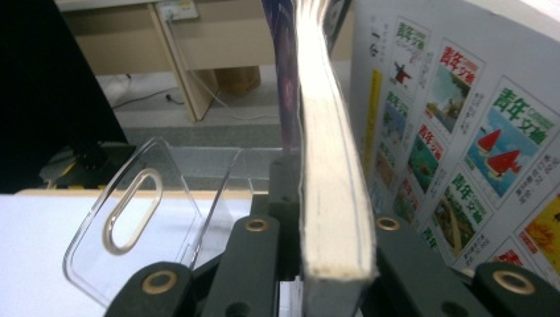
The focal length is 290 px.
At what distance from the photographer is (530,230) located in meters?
0.079

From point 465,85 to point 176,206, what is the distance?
0.368 metres

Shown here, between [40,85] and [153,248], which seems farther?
[40,85]

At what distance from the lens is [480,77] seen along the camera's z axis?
95 mm

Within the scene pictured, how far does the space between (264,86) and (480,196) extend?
1.985 m

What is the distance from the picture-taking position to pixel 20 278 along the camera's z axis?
1.114 ft

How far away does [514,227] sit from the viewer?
0.084m

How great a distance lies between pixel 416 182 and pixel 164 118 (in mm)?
1892

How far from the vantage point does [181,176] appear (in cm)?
31.1

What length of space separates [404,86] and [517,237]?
0.276 ft

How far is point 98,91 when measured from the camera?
1254mm

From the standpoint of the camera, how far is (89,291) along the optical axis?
0.201m

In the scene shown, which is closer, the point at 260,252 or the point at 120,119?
the point at 260,252

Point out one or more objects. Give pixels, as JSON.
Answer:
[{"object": "page block", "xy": [330, 198]}]

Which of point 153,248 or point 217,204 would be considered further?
point 153,248

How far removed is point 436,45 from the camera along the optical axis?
4.53 inches

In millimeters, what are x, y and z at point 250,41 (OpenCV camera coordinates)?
(-145, -576, 1407)

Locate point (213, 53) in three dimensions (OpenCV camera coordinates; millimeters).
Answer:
(-343, -543, 1476)
